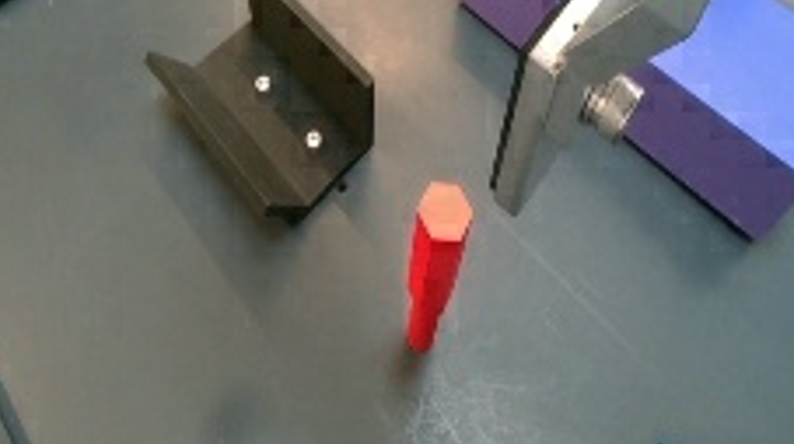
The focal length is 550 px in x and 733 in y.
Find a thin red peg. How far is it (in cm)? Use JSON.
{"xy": [438, 270], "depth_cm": 23.3}
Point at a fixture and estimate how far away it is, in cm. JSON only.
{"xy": [267, 99], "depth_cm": 36.6}
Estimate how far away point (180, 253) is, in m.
0.324
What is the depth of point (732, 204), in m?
0.324
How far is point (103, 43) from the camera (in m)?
0.396
